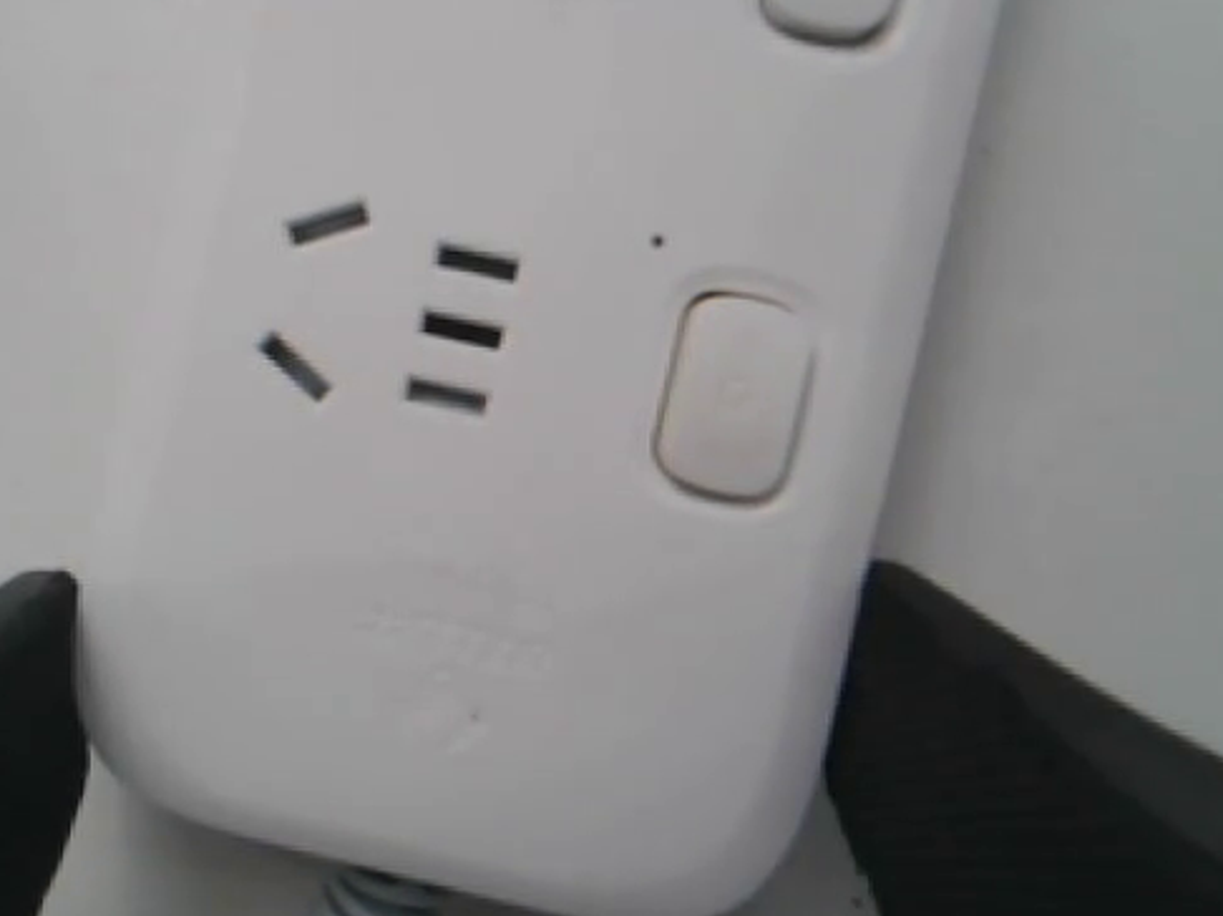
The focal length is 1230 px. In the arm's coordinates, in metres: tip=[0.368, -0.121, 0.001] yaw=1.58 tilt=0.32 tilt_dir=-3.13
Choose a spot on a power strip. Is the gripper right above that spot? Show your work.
Power strip: at (479, 587)
Going straight down, the gripper lands at: (465, 707)
Gap right in the image ~ 0.001 m
Gap up in the image ~ 0.014 m
Image right, in the arm's axes = (cos(yaw), sin(yaw)) = (cos(1.58), sin(1.58)) = (-0.009, 1.000)
Image up, in the arm's axes = (-sin(yaw), cos(yaw)) = (-1.000, -0.009)
Move = gap right * image right + gap up * image up = 0.001 * (-0.009, 1.000) + 0.014 * (-1.000, -0.009) = (-0.014, 0.001) m
New position = tip + move = (0.368, -0.121) + (-0.014, 0.001) = (0.354, -0.120) m
Length of the move = sqrt((-0.014)**2 + 0.001**2) = 0.014 m
Lined up (within 0.02 m)? 0.014 < 0.02, so yes
